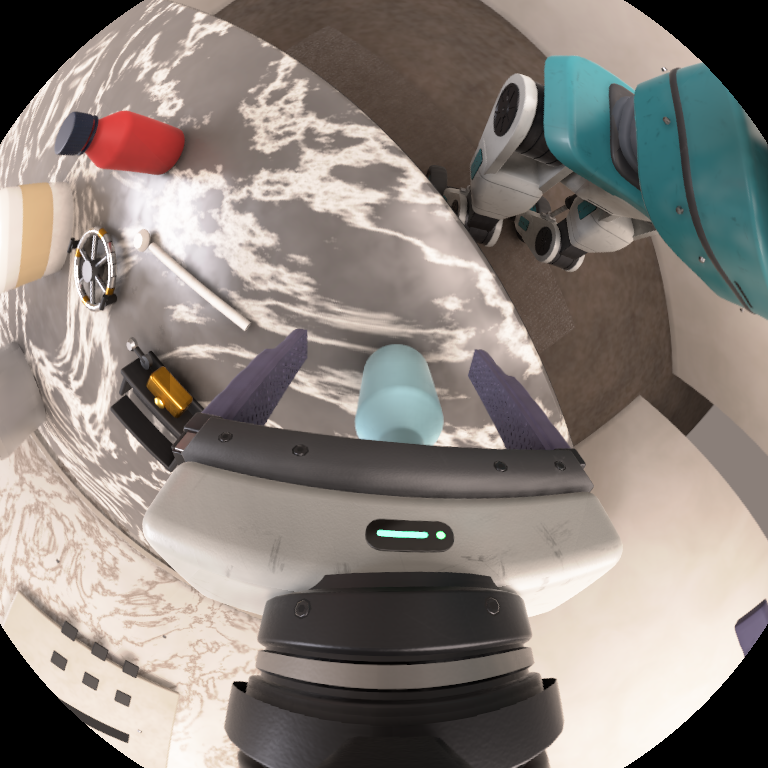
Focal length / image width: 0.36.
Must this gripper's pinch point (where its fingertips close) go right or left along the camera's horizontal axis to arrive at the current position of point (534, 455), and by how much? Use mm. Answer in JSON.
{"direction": "right", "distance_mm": 45}

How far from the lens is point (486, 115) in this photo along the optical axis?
0.668 meters

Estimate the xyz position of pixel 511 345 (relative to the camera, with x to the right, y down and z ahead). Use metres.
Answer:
(0.122, -0.037, 0.240)

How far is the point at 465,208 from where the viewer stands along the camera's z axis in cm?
50.4

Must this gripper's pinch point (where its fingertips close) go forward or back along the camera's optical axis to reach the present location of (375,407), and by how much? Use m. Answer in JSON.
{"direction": "back", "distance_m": 0.042}

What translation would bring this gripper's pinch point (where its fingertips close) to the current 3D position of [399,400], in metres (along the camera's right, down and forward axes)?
(0.004, 0.034, -0.045)

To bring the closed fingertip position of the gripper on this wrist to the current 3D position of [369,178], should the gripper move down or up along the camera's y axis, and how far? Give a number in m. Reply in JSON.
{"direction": "up", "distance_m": 0.139}

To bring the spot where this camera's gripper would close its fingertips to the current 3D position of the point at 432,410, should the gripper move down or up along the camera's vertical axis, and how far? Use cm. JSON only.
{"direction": "down", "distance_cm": 4.1}

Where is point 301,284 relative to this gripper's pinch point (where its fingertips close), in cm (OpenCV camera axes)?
(-7.6, -6.1, 1.0)

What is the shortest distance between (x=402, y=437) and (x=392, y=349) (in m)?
0.095

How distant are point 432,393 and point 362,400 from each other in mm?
46

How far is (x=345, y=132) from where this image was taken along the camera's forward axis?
6.02 inches

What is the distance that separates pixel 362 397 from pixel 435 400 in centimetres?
4.8

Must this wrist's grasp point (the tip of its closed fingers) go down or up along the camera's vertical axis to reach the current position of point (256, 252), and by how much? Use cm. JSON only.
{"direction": "up", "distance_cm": 9.1}

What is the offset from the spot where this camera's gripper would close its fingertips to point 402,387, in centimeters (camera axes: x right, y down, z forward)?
(0.6, 2.6, -4.0)

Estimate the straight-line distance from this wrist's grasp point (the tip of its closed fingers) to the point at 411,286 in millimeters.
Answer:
61

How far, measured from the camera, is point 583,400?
1.295 metres

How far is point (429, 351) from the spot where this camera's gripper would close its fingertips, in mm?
53

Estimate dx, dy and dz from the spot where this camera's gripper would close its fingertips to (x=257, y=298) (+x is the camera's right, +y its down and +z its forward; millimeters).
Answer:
(-120, -53, 14)

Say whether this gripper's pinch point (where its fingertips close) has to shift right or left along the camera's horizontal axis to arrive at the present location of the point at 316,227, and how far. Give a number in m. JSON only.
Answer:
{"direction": "left", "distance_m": 0.060}
